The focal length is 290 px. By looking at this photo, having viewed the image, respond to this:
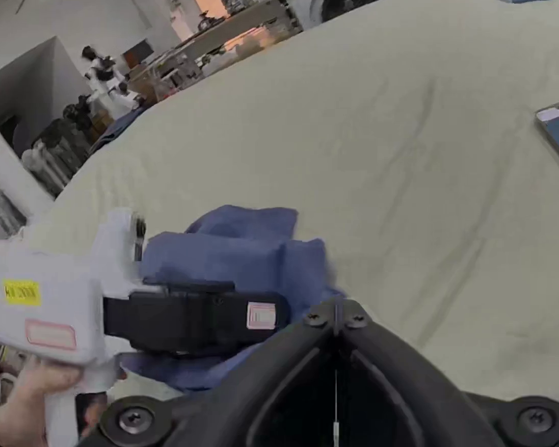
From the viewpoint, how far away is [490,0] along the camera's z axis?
16.17 inches

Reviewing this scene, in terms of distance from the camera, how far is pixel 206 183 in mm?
442

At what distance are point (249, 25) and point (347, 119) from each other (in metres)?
1.57

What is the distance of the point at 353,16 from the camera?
767 millimetres

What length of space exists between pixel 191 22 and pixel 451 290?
7.25 m

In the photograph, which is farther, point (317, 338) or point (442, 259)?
point (442, 259)

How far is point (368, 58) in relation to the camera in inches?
18.22

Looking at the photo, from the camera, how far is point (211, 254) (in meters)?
0.26

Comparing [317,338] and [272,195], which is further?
[272,195]

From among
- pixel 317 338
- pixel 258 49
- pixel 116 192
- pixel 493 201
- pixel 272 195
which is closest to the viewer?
pixel 317 338

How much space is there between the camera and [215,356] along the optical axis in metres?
0.19

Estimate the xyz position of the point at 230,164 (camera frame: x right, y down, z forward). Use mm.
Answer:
(-78, -89, 443)

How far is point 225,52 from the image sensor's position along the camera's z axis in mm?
1995

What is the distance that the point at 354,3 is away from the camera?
1.21 metres

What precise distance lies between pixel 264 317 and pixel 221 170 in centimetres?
29.6

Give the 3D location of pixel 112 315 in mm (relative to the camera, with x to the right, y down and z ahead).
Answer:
(-118, 67, 180)

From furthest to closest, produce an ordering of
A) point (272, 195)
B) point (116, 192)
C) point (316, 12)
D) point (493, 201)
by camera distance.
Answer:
1. point (316, 12)
2. point (116, 192)
3. point (272, 195)
4. point (493, 201)

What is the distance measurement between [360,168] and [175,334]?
231 millimetres

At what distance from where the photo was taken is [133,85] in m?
4.18

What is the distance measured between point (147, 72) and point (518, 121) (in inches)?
211.58

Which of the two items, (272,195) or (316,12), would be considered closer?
(272,195)

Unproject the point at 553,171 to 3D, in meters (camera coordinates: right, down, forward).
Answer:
(0.223, -0.034, 0.161)

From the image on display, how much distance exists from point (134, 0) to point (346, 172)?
281.10 inches
